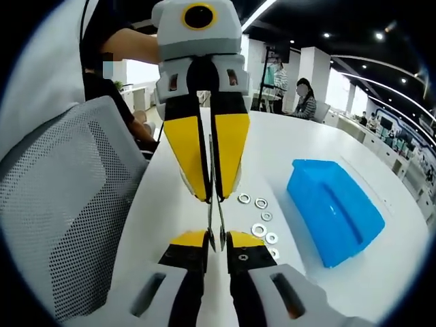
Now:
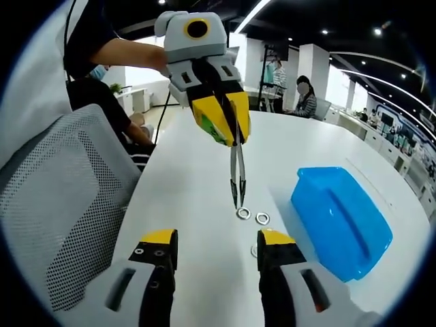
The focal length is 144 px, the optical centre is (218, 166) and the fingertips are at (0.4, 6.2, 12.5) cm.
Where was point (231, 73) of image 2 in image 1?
[235, 76]
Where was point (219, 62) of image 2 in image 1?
[227, 62]
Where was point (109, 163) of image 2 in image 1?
[119, 153]
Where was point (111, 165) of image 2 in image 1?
[120, 155]
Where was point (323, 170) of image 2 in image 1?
[318, 163]
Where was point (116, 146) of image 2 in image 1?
[127, 137]
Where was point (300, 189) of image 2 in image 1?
[295, 178]
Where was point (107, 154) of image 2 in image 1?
[118, 145]
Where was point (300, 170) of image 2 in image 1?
[294, 161]
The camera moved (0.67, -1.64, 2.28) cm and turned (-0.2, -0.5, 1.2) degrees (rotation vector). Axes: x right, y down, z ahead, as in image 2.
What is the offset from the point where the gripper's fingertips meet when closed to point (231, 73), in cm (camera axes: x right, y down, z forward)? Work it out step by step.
Match in image 1: (235, 76)
Lens distortion: too large to triangulate
Depth by eye ≈ 13.3 cm
Right of the camera ≈ 1.3 cm
Down from the camera ≈ -10.1 cm
Offset = (right, down, depth) - fingertips = (1.3, -10.1, 13.3) - (0.4, 6.2, 12.5) = (0.9, -16.3, 0.8) cm
Would closing now pinch that exact spot? no
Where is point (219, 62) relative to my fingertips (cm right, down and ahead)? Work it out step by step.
Match in image 1: (227, 62)
Lens distortion: too large to triangulate
Depth by eye ≈ 14.0 cm
Right of the camera ≈ 0.1 cm
Down from the camera ≈ -12.5 cm
Offset = (right, down, depth) - fingertips = (0.1, -12.5, 14.0) - (0.4, 6.2, 12.5) = (-0.3, -18.7, 1.5) cm
Would closing now pinch that exact spot? no
